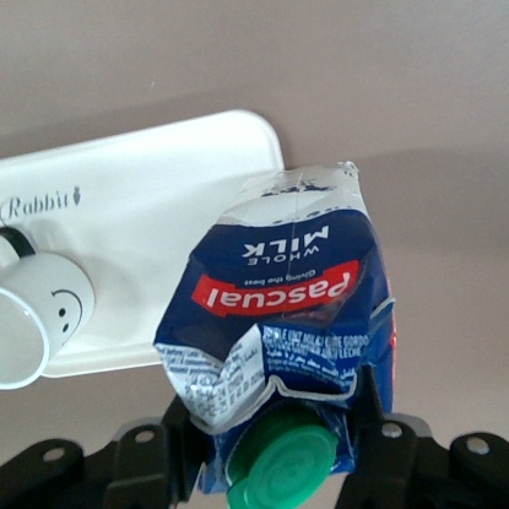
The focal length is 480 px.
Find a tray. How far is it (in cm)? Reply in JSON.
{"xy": [120, 202], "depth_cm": 42.8}
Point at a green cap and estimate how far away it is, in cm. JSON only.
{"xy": [281, 460], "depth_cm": 12.5}
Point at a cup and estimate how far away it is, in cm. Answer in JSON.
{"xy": [4, 324], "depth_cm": 43.3}
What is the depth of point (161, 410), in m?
0.497
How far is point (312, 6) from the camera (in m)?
0.373
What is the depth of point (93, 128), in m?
0.415
